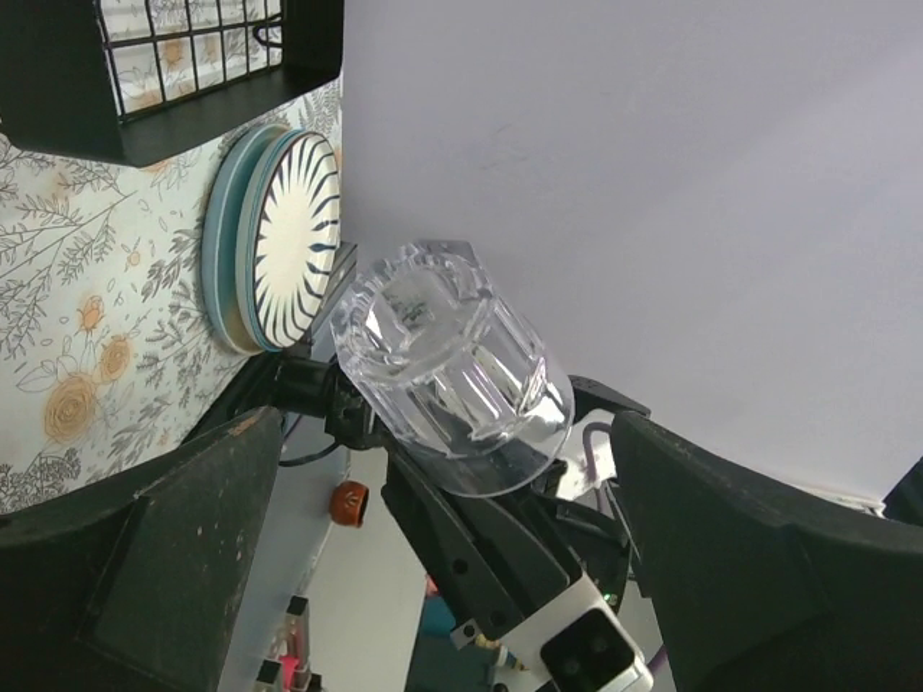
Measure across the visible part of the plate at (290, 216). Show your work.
Real size ≈ 19.5 cm
Edges: (271, 349), (304, 132)
Size in pixels = √((304 − 271)² + (349 − 132)²) = 219 px
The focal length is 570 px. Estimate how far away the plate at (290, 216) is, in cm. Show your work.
Distance = focal length × real size / size in pixels = 570 × 19.5 / 219 = 50.8 cm
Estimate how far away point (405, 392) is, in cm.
20.5
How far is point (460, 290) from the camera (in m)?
0.212
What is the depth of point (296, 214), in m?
0.530
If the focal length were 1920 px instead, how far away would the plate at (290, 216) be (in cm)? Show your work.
Distance = focal length × real size / size in pixels = 1920 × 19.5 / 219 = 171.0 cm
